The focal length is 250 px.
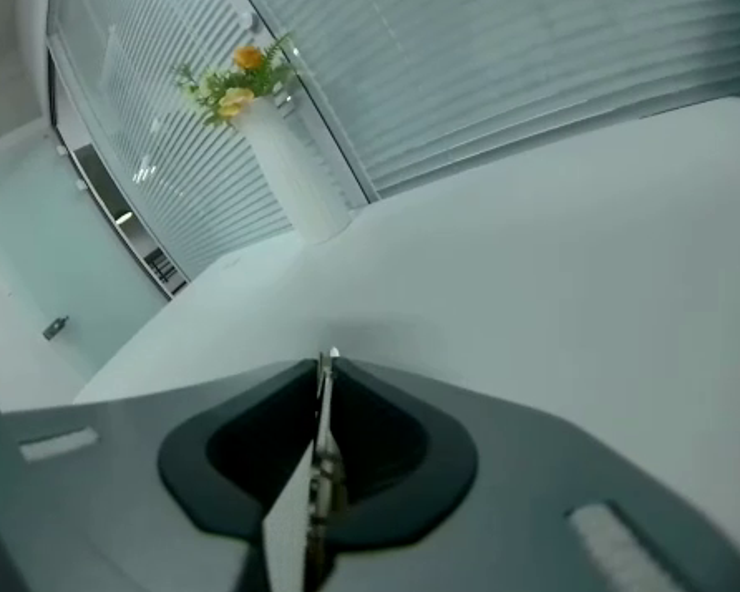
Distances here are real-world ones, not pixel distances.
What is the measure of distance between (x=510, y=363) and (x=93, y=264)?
228.2 cm

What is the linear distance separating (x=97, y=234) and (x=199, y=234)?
4.789 feet

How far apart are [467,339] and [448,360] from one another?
0.019m

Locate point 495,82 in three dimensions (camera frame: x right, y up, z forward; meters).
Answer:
(0.184, 0.271, 0.249)

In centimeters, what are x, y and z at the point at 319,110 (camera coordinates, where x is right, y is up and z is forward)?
(-7.5, 30.6, 33.5)

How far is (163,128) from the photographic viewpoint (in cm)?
45.1

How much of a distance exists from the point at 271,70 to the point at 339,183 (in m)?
0.221

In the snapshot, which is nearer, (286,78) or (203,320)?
(286,78)

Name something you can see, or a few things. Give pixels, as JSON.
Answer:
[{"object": "thin metal plate", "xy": [287, 533]}]

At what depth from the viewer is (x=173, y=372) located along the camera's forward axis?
299 millimetres

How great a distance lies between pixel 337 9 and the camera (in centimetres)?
21.1

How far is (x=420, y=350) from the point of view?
0.178 metres

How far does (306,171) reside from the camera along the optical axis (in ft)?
1.109

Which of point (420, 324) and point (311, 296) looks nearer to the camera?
point (420, 324)

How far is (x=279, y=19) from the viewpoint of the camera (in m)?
0.228

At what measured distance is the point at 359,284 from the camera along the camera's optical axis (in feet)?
0.876

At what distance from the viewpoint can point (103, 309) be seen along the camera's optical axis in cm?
121.8
